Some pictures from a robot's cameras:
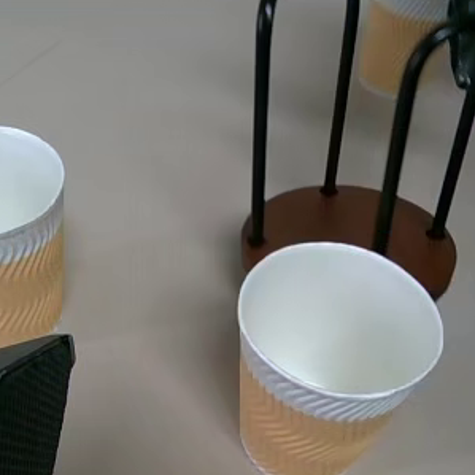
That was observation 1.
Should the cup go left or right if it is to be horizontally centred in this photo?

left

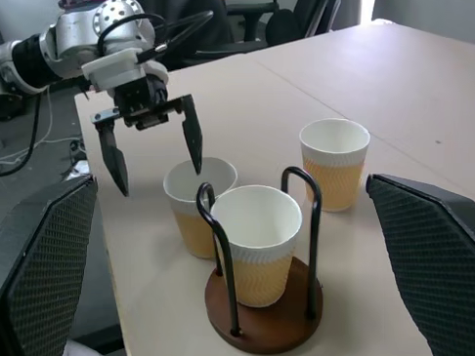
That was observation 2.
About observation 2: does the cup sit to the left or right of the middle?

right

